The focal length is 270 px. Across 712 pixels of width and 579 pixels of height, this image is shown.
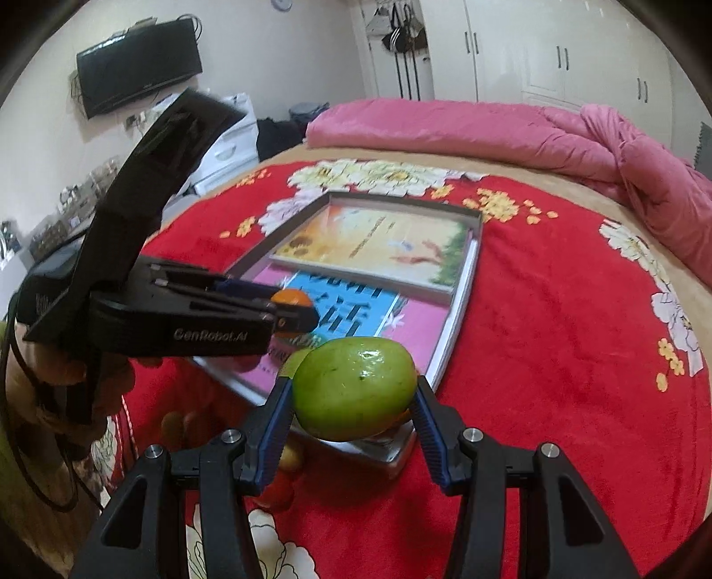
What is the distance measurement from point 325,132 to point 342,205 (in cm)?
51.2

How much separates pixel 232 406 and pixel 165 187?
167 mm

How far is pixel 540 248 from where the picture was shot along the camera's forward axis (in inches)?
10.04

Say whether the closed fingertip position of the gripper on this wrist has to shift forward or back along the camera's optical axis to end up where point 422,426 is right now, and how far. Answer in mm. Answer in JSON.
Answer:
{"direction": "back", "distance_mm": 43}

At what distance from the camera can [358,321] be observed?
23.0 cm

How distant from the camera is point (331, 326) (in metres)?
0.230

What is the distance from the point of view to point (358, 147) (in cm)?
67.5

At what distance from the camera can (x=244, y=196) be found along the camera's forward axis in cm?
48.3

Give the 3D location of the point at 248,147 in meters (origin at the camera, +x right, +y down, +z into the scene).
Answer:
(-0.612, -0.964, 1.317)

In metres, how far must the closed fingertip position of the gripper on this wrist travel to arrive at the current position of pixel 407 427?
0.043

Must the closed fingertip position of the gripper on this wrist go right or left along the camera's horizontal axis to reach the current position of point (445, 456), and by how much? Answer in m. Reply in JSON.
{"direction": "right", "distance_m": 0.025}

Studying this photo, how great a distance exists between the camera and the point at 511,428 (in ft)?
0.475

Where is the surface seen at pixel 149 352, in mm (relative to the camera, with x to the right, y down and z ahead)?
(-75, 15, 80)

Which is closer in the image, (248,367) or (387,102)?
(248,367)

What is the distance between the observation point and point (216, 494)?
48 mm

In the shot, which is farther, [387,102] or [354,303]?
[387,102]

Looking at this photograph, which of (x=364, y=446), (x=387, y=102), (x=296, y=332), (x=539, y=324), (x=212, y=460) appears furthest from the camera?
(x=387, y=102)

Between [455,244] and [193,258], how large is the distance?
0.363 metres

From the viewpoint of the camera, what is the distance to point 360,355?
0.096 meters

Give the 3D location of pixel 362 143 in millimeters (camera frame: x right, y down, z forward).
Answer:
(25, -467, 657)

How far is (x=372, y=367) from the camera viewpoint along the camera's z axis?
3.64 inches

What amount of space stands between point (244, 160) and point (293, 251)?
4.680ft

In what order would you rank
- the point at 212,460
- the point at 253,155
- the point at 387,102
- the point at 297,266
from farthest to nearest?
1. the point at 253,155
2. the point at 387,102
3. the point at 297,266
4. the point at 212,460

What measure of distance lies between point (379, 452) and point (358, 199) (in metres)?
0.331

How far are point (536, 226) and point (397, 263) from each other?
0.202m

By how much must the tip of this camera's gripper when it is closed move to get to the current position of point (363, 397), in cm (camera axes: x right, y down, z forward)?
(0.2, -0.7, -4.0)

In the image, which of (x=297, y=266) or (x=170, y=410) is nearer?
(x=170, y=410)
